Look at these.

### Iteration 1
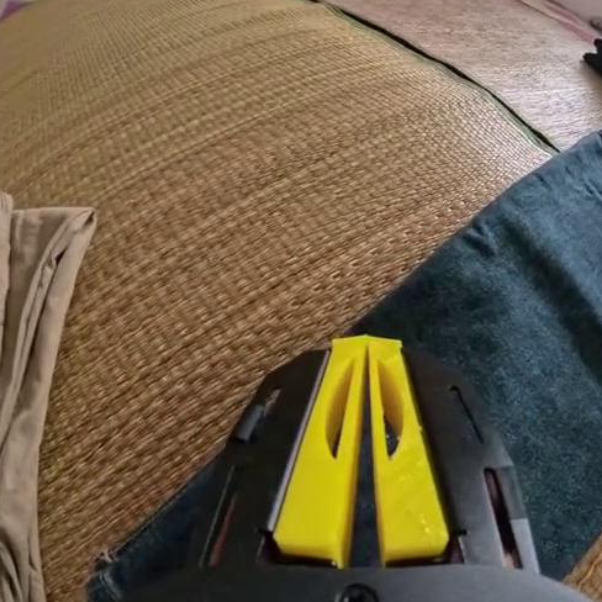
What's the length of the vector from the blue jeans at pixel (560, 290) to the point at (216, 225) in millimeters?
400 mm

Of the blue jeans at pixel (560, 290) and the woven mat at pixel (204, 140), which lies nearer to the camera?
The blue jeans


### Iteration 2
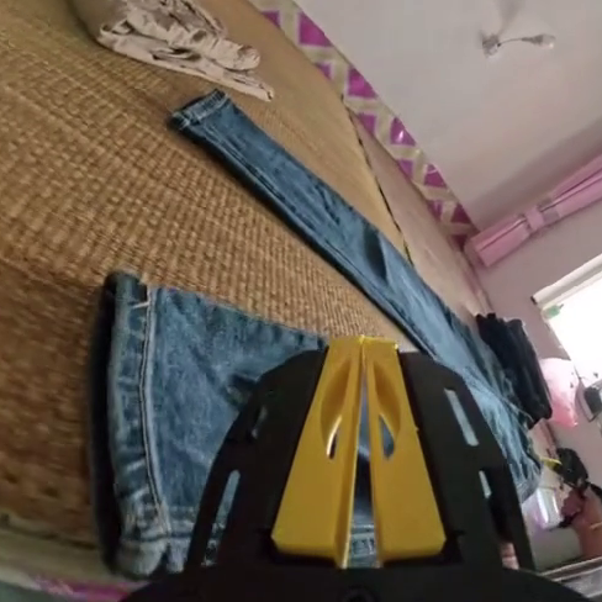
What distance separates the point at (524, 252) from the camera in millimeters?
3319 mm

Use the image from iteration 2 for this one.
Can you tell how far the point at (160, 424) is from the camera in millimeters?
231 mm

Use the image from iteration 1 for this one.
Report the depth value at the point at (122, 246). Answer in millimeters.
371 mm

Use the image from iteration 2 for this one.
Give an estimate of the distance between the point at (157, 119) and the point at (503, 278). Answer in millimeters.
3784 mm

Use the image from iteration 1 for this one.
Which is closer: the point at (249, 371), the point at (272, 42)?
The point at (249, 371)

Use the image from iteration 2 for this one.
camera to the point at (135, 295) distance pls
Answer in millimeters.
264 mm

